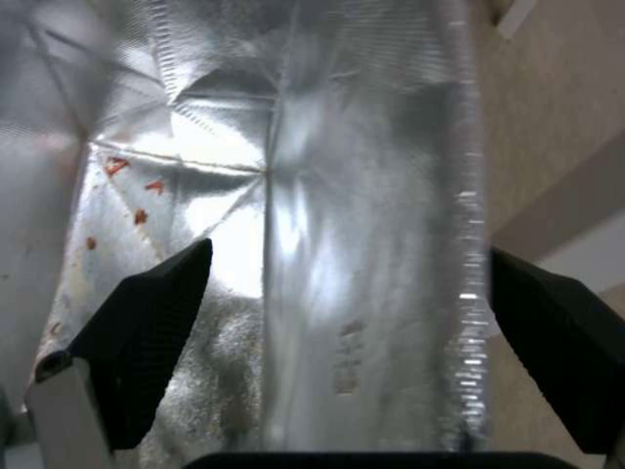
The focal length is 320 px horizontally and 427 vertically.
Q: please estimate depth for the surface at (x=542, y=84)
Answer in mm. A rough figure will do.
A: Its depth is about 539 millimetres.
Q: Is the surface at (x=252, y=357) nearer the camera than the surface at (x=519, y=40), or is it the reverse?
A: The surface at (x=252, y=357), I think.
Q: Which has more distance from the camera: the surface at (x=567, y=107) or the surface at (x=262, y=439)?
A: That's the surface at (x=567, y=107).
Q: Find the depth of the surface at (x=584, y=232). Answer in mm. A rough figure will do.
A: Approximately 131 millimetres.
